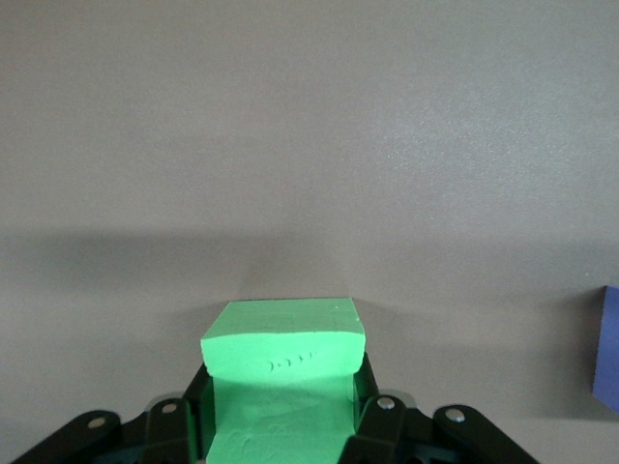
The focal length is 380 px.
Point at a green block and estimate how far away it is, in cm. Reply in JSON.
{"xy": [282, 358], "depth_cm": 13.1}
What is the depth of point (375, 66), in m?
0.184
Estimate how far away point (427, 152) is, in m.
0.187
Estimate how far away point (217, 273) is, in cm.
19.4
